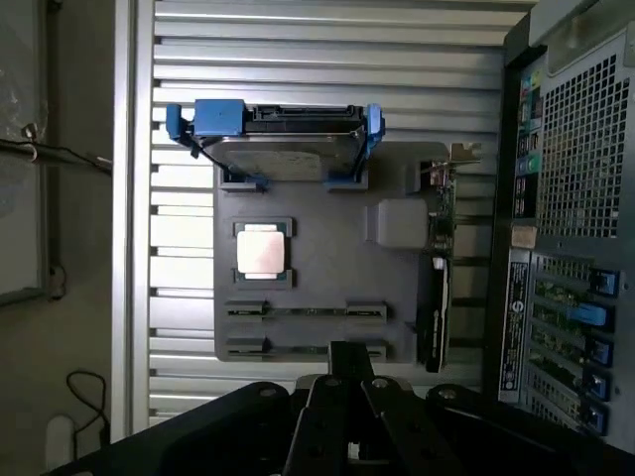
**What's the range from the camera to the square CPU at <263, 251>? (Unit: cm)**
35.0 centimeters

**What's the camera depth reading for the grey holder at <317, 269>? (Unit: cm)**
36.4 centimeters

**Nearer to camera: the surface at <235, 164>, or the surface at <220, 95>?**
The surface at <235, 164>

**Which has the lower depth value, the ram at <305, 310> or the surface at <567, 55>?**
The surface at <567, 55>

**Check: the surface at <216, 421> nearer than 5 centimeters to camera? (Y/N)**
N

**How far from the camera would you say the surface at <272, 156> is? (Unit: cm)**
25.2 centimeters

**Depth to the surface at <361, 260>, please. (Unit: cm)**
36.2 centimeters

